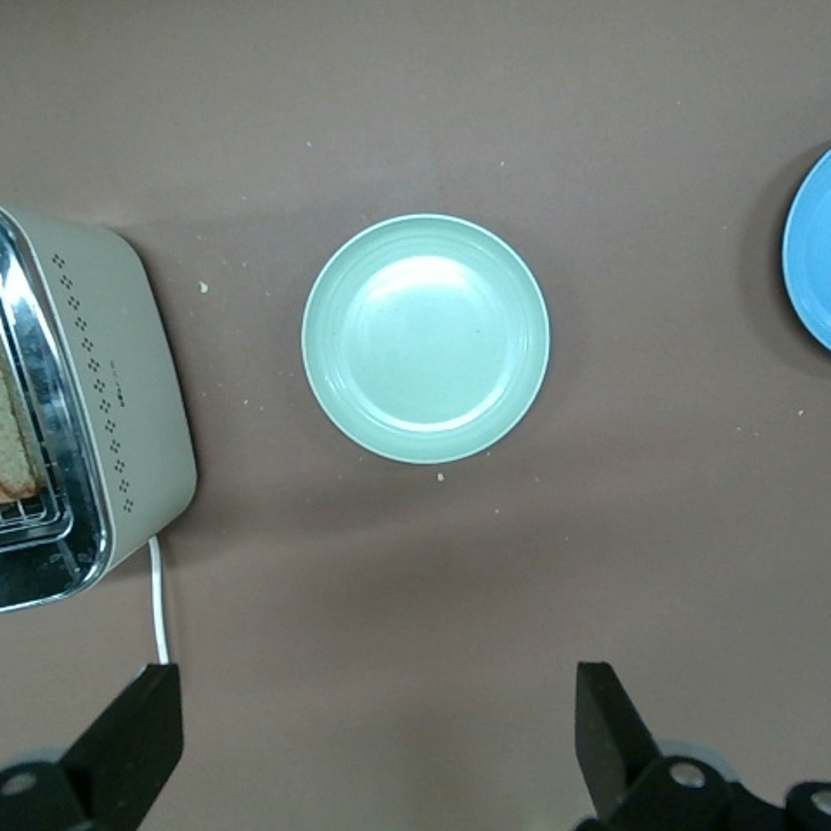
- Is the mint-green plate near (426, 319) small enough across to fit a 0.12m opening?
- No.
